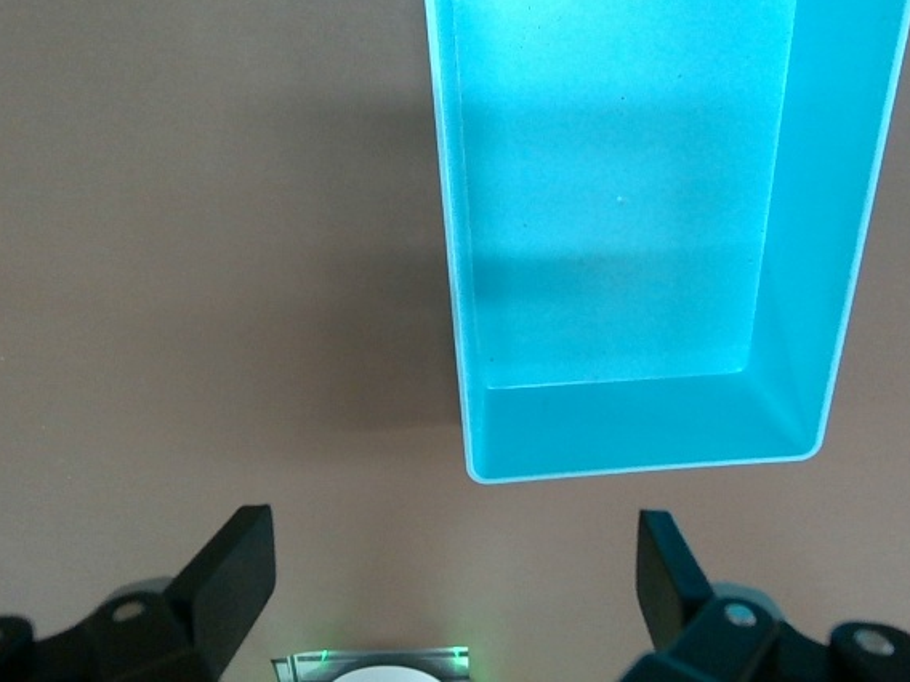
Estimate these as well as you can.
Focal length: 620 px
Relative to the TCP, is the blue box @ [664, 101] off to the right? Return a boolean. True
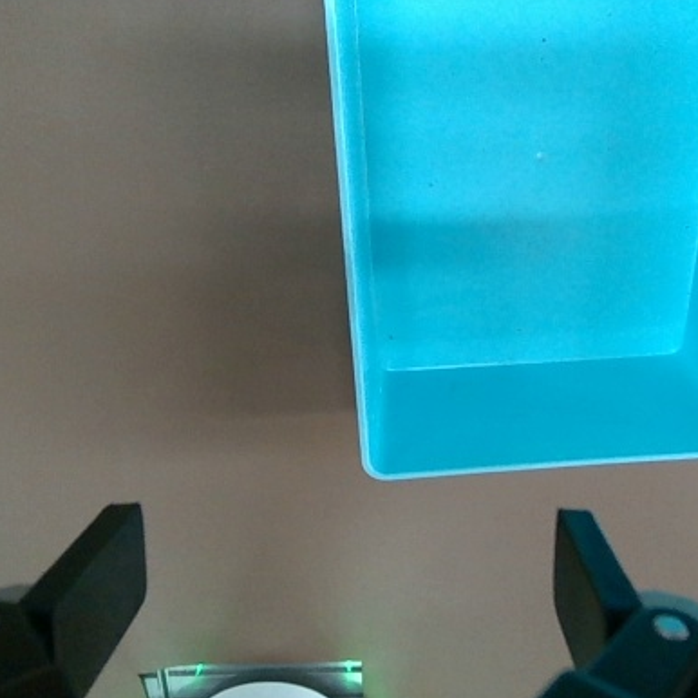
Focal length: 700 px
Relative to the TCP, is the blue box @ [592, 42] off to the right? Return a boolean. True
